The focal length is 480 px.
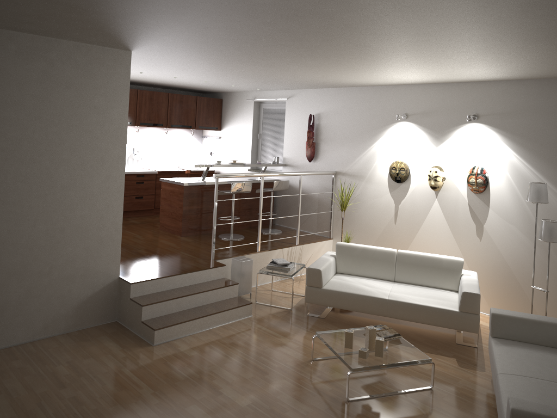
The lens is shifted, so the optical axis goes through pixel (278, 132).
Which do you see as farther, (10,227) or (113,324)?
(113,324)

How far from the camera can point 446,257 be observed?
5.39m

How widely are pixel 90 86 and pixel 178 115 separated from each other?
416 cm

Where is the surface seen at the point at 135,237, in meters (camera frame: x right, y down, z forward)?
(-2.03, 1.49, 6.77)

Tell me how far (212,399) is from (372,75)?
3879mm

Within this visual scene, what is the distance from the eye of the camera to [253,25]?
3.48 m

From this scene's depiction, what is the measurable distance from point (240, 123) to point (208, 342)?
5051mm

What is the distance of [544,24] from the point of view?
9.91 feet

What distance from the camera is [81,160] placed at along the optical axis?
464cm

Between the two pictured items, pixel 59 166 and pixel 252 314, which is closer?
pixel 59 166

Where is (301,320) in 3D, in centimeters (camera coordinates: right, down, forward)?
(25, 205, 520)

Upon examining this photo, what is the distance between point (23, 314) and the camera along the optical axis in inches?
170

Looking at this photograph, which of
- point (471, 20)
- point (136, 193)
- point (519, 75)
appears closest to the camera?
point (471, 20)

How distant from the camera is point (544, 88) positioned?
17.5ft

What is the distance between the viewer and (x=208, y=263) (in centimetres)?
565

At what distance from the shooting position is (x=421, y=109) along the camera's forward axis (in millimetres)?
6408

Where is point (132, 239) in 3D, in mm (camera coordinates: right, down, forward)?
(-2043, 1488, 6662)

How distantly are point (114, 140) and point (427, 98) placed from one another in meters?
3.99

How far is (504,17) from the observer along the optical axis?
9.53 ft

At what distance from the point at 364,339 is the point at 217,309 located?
1612mm

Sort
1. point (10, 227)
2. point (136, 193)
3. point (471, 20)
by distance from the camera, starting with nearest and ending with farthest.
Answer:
1. point (471, 20)
2. point (10, 227)
3. point (136, 193)

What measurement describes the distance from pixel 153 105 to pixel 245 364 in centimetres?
535

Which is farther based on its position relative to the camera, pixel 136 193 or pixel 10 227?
pixel 136 193
